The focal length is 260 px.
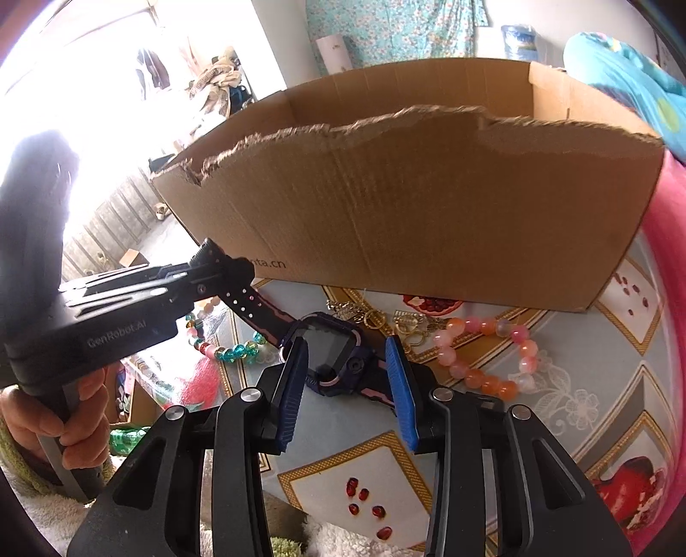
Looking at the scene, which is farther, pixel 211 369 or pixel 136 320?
pixel 211 369

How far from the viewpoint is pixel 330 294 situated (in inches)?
7.35

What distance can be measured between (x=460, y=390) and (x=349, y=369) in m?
0.06

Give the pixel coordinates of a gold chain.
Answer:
[406,322]

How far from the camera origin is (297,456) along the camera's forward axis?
12.0 centimetres

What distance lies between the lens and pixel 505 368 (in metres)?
0.12

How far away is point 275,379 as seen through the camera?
0.09m

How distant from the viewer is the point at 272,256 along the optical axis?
0.16 m

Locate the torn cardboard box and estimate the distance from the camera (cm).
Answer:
(429,214), 10.8 cm

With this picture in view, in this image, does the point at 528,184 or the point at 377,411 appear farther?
the point at 377,411

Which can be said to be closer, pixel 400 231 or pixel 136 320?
pixel 136 320

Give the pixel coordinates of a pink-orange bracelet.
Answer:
(485, 377)

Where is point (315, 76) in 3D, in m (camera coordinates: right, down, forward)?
(-0.277, -1.634, 1.609)

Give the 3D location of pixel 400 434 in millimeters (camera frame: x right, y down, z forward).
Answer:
(25, 77, 116)

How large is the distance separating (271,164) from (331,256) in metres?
0.06

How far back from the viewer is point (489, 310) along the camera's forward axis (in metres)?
0.14

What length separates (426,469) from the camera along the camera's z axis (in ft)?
0.33

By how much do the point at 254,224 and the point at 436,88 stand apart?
24.6 cm

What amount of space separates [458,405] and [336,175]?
90 millimetres

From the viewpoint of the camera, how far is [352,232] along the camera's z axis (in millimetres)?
123
